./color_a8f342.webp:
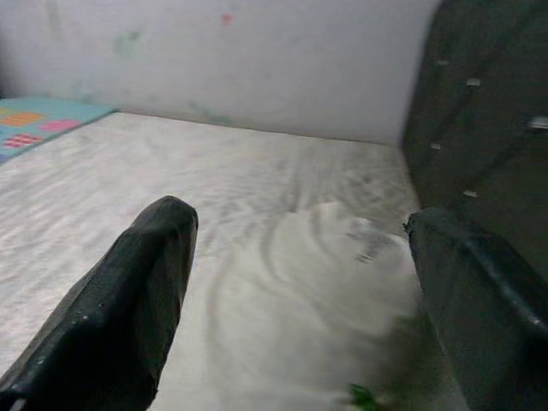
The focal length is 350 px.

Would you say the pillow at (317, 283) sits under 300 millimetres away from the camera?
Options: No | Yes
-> No
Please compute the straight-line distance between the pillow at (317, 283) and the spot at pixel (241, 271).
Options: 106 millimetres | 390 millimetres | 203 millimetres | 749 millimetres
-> 106 millimetres
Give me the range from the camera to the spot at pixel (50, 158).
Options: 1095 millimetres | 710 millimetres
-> 1095 millimetres
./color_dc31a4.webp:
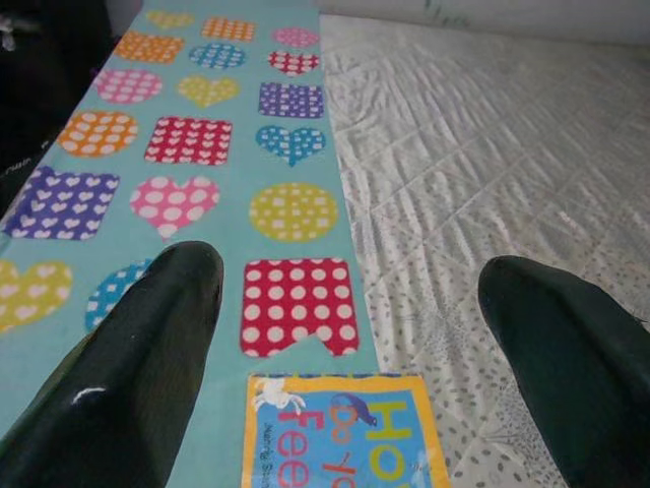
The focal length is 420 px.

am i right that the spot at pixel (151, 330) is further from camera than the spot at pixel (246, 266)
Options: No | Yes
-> No
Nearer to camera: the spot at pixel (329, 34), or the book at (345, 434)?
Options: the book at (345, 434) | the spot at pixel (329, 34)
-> the book at (345, 434)
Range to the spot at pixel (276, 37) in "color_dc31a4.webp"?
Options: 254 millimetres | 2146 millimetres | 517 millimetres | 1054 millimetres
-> 1054 millimetres
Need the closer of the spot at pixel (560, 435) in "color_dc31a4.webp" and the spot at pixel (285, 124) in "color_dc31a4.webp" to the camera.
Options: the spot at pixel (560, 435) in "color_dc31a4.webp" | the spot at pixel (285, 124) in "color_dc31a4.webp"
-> the spot at pixel (560, 435) in "color_dc31a4.webp"
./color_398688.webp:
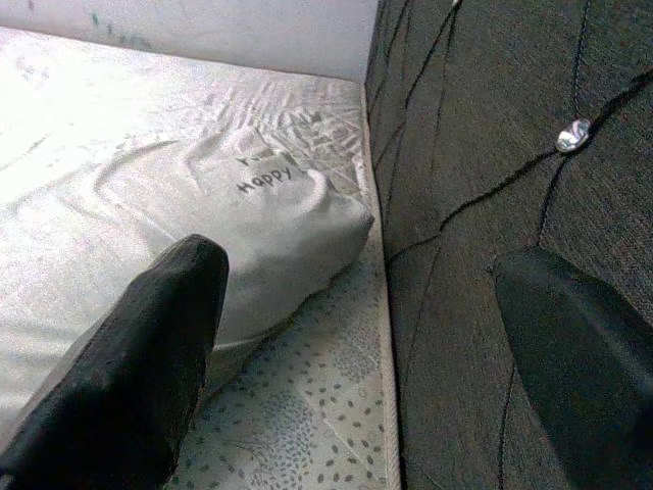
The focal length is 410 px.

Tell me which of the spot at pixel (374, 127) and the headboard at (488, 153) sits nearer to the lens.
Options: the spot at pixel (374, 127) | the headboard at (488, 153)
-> the headboard at (488, 153)
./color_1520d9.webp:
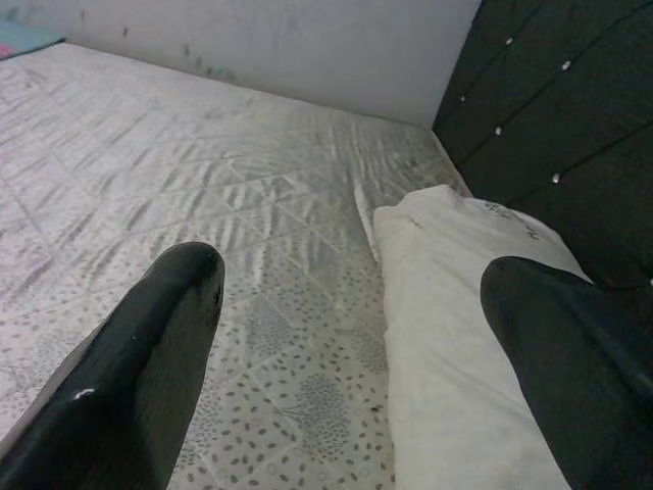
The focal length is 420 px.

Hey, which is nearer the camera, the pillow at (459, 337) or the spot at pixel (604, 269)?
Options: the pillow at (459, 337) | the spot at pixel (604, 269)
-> the pillow at (459, 337)
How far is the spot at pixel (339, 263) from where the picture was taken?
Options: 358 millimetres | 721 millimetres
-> 721 millimetres
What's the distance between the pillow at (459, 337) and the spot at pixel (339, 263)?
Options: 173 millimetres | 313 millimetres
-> 313 millimetres
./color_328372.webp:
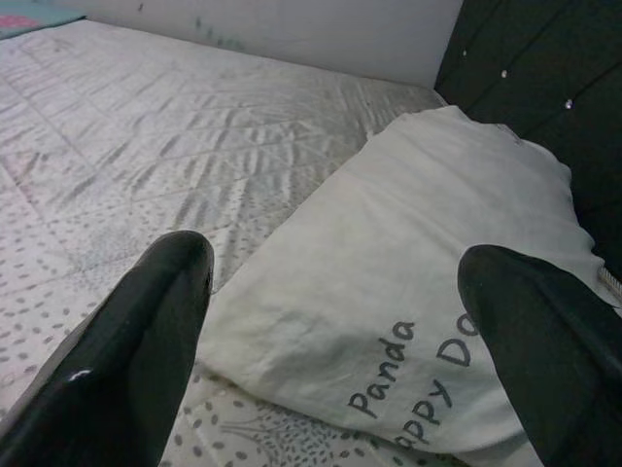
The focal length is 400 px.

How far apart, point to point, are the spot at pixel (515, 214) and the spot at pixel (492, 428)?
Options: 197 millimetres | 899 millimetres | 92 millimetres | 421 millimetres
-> 197 millimetres
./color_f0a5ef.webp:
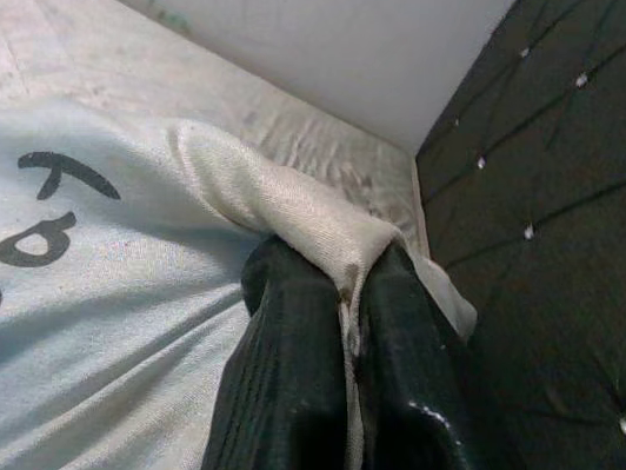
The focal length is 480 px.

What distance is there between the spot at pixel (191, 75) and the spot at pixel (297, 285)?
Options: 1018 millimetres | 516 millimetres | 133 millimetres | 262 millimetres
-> 1018 millimetres
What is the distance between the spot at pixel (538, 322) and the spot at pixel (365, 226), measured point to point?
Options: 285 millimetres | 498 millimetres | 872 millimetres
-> 498 millimetres
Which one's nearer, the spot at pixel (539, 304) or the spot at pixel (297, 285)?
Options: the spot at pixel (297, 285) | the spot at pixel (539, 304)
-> the spot at pixel (297, 285)
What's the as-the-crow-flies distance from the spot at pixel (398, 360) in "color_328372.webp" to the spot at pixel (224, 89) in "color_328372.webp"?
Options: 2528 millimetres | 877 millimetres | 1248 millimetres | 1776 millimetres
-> 877 millimetres
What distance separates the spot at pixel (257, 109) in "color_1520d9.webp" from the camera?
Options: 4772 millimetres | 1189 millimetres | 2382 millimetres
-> 1189 millimetres
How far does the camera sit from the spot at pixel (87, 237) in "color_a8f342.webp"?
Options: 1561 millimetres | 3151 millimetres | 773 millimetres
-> 773 millimetres
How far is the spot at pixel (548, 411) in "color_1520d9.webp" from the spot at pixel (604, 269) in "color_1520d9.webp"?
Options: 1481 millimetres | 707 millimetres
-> 707 millimetres
